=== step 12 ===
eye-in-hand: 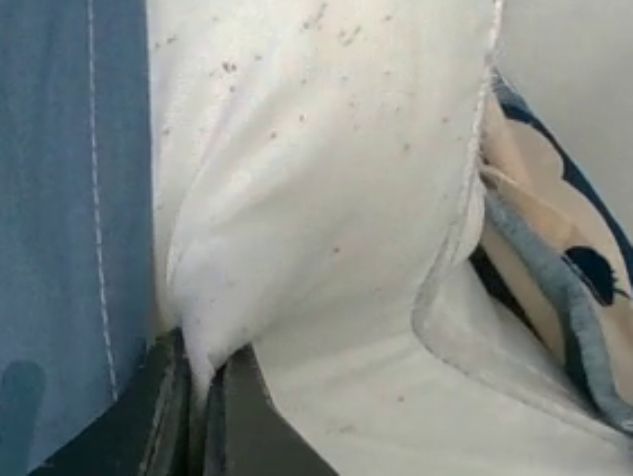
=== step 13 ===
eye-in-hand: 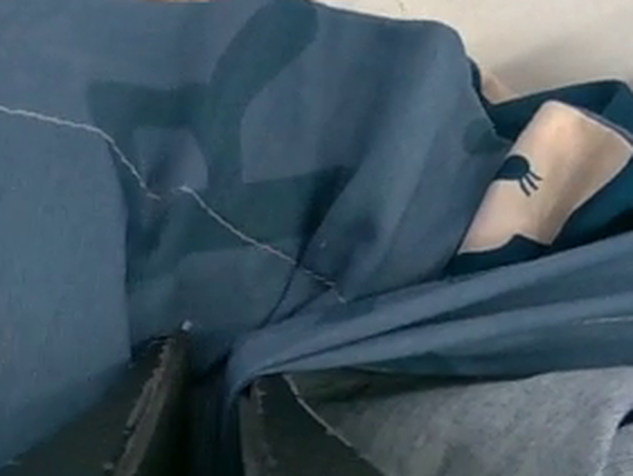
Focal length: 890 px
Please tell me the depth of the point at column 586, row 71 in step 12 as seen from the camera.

Its depth is about 43.4 centimetres.

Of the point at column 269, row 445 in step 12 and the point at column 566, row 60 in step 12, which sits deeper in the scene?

I think the point at column 566, row 60 in step 12.

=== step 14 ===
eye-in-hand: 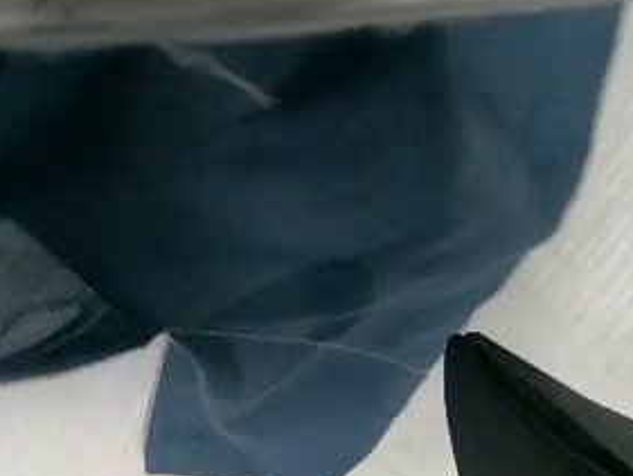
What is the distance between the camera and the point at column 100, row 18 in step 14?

The point at column 100, row 18 in step 14 sits about 16.1 centimetres away.

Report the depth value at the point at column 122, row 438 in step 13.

Looks like 9.6 centimetres.

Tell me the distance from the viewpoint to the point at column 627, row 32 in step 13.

About 26.0 centimetres.

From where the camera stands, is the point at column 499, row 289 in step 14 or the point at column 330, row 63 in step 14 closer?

The point at column 330, row 63 in step 14 is the nearer one.

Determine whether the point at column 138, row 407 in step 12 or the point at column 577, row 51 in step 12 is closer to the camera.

The point at column 138, row 407 in step 12 is closest.

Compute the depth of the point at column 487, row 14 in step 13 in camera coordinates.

About 25.4 centimetres from the camera.

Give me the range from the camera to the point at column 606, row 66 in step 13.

Maybe 26.2 centimetres.

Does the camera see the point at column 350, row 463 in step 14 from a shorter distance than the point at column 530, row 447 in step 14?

no

